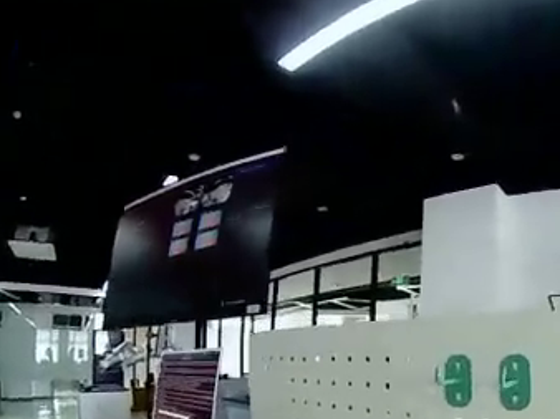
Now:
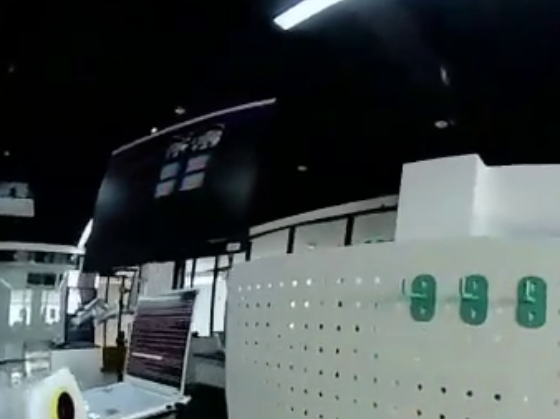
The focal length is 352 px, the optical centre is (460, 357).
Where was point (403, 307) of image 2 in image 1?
[434, 391]
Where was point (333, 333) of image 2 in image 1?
[363, 415]
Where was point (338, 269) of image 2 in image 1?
[364, 347]
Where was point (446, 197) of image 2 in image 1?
[469, 233]
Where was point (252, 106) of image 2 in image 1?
[261, 157]
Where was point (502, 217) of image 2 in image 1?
[527, 252]
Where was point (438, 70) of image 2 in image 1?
[449, 102]
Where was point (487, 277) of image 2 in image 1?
[529, 357]
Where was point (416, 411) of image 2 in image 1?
out of view
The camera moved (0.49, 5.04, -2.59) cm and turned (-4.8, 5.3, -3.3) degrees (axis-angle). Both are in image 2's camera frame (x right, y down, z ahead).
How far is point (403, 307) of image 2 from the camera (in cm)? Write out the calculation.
Same point in image 1: (434, 391)
Lens distortion: small
Without the rotation = (434, 391) rotated by (4.8, -5.3, 3.3) degrees = (400, 359)
Parallax in y = 359 - 307 = 52 px
Pixels from centre = 359 - 357 = 2 px
Depth = (focal length * move down - pixels from centre * move ahead) / parallax = (352 * 5.04 - 2 * (-2.59)) / 52 = (1774.08 - (-5.18)) / 52 = 1779.26 / 52 = 34.2 cm
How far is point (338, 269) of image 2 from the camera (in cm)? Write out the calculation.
Same point in image 1: (364, 347)
Lens distortion: too large to triangulate
Estimated depth ≈ 36.0 cm
